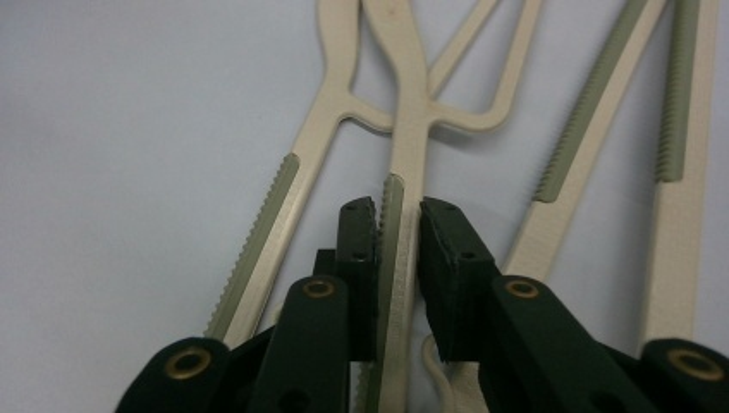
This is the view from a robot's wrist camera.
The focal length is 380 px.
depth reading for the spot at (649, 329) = 0.081 meters.
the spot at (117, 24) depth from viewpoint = 0.144 meters.
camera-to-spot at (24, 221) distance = 0.115 meters.
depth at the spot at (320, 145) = 0.121 meters.
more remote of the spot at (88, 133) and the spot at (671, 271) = The spot at (88, 133).
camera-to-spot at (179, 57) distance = 0.138 meters.
